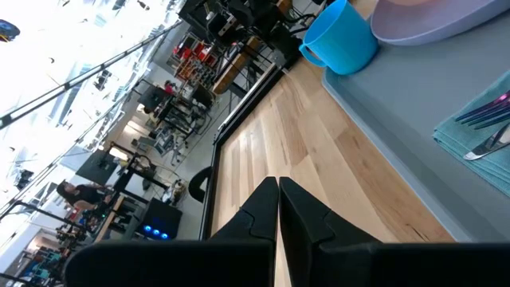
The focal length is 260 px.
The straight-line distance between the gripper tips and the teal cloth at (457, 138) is 0.194 m.
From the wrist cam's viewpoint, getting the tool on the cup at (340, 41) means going up.
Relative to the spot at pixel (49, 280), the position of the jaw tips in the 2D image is higher.
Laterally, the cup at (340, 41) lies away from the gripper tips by 0.112 m right.
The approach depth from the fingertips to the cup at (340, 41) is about 0.311 m.
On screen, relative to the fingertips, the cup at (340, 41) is higher.
